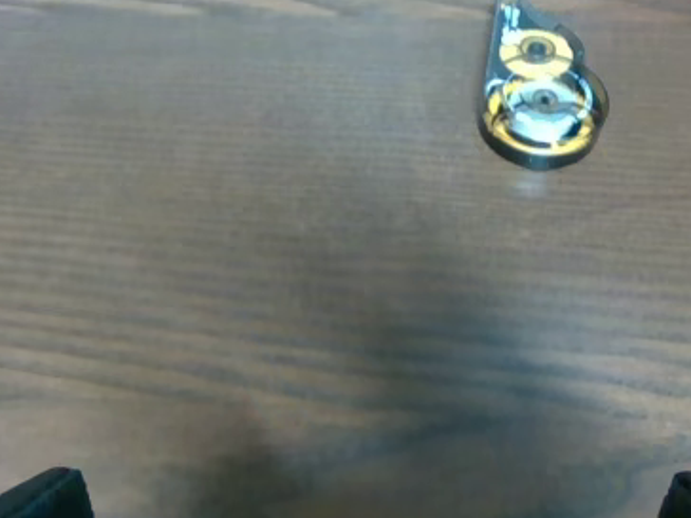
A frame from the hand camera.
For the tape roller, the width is four centimetres.
